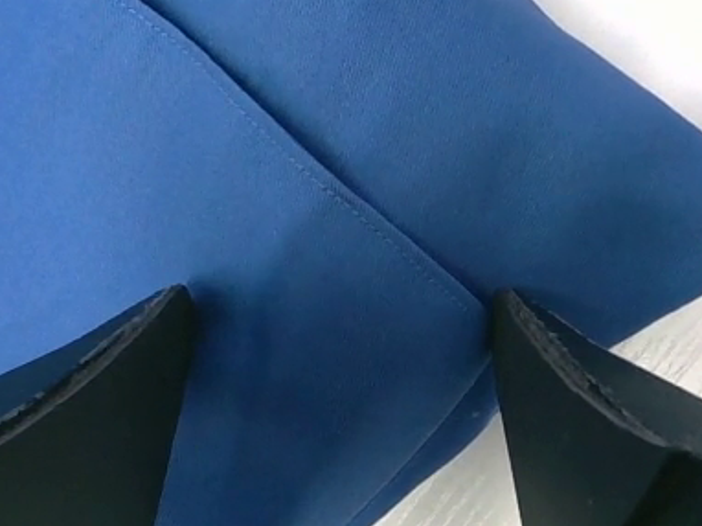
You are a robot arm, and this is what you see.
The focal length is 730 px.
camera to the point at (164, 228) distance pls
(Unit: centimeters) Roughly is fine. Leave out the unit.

15

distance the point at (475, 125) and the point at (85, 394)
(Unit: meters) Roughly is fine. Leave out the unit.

0.09

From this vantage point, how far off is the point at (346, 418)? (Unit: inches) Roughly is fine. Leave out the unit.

6

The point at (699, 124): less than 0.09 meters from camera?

no

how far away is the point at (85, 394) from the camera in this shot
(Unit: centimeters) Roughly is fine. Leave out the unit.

10

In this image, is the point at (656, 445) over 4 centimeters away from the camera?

yes

